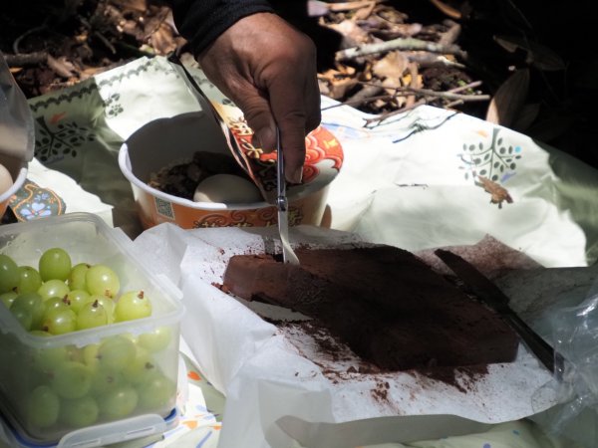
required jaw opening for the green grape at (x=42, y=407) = 0.02m
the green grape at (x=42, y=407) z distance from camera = 0.62m
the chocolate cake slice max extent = 0.18m
